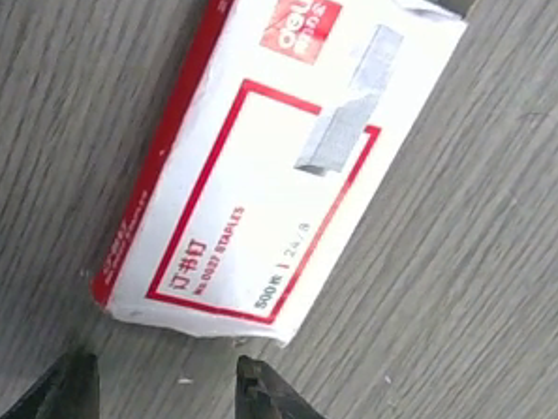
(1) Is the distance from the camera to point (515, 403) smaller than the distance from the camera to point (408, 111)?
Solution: No.
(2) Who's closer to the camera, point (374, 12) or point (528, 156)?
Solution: Point (374, 12).
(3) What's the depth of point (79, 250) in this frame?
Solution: Roughly 133 mm.
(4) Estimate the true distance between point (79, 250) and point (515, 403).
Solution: Roughly 123 mm.
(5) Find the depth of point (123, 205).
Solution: Roughly 132 mm.
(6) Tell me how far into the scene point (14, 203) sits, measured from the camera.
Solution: Roughly 124 mm.
